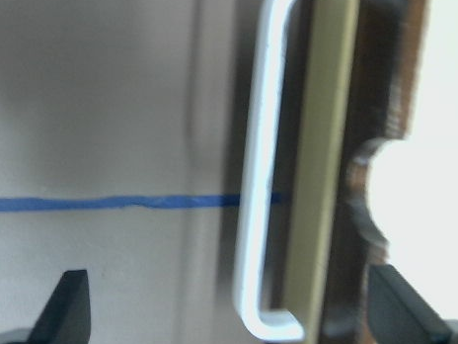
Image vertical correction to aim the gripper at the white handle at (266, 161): Up
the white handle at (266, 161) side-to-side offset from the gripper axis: Right 21 mm
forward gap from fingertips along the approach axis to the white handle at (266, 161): 47 mm
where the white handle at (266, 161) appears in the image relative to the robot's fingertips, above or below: Above
